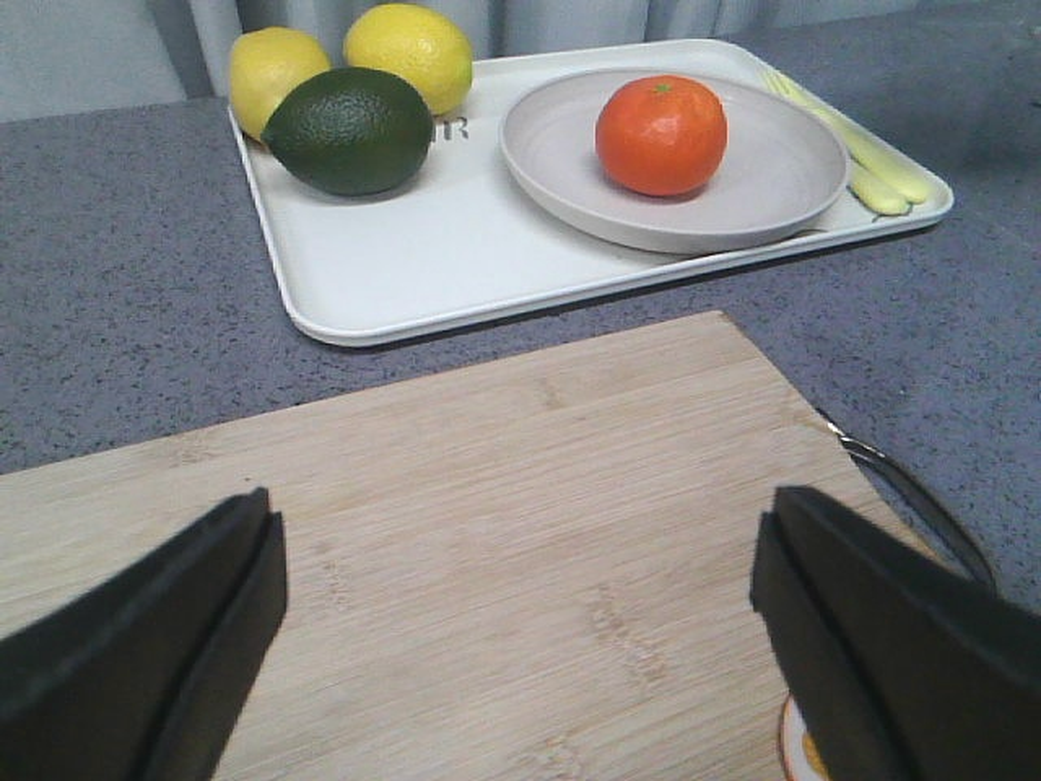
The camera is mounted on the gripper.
1. Could the gripper sweep through the whole right half of the photo and hit the part of the plate at x=783, y=171?
yes
2. If the arm reached for the image centre instead of the plate at x=783, y=171, which way would it be off from the plate at x=783, y=171, right or left?
left
